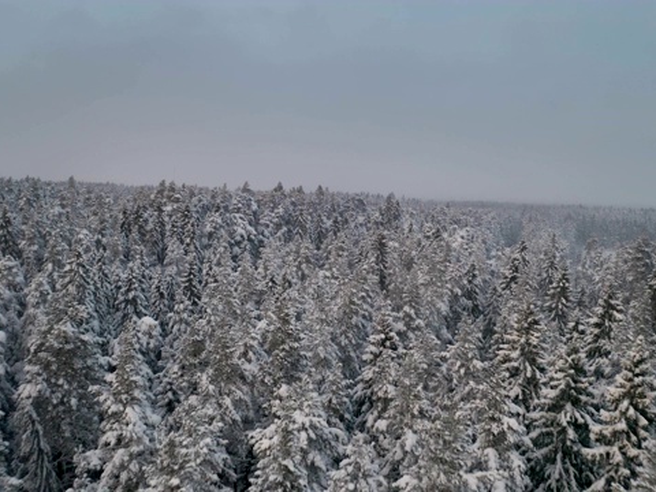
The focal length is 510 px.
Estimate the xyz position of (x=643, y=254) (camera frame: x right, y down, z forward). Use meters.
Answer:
(36.78, 1.05, 57.98)

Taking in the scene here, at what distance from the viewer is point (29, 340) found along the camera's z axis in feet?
106

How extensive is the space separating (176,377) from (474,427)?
54.0 ft

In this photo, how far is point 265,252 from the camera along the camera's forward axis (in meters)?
53.4

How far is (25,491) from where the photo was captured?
2737 cm

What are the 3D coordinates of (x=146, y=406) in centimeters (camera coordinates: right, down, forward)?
(-805, 717, 2347)

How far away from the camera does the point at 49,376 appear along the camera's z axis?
89.1ft

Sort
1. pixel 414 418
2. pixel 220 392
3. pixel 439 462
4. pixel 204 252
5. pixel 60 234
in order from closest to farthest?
pixel 439 462
pixel 414 418
pixel 220 392
pixel 60 234
pixel 204 252

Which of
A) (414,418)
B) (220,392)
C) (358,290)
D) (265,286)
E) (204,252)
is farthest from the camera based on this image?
(204,252)

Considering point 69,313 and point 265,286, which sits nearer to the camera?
point 69,313

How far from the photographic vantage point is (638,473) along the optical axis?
790 inches

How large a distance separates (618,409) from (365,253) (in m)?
41.8

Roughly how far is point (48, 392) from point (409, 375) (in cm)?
1808

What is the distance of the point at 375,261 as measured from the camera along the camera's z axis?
56040 mm

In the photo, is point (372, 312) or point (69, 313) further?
point (372, 312)

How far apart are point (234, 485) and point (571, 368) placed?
18.9m

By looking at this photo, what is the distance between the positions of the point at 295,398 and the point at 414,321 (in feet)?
53.6

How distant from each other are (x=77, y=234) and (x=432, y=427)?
45401 mm

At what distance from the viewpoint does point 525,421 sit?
78.6 feet

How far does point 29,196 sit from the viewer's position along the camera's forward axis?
78.7m

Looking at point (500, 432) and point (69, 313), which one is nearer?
point (500, 432)

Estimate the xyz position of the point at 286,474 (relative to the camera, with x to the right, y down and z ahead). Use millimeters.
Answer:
(-1573, 8761, 19798)

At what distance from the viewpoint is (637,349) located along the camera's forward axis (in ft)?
69.4
